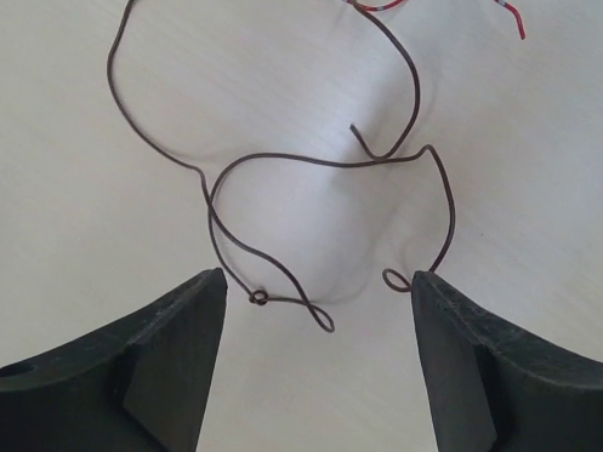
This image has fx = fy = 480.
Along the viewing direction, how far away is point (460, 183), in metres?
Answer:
Depth: 0.197 m.
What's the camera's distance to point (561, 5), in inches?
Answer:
About 6.6 in.
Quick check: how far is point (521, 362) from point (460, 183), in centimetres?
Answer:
~13.5 cm
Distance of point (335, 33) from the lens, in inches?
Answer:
Point (335, 33) sits about 7.7 in away.
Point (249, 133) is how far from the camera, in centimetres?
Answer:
It's 22.0 cm away.
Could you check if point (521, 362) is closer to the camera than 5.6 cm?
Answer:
No
